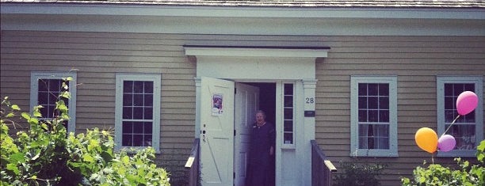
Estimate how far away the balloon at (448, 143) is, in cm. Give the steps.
Edge pixels: (438, 143), (456, 143)
True size ≈ 28.1 cm
Size in pixels = 456 − 438 = 18 px
Focal length ≈ 600 px
Distance = focal length × true size / size in pixels = 600 × 28.1 / 18 = 936.7 cm
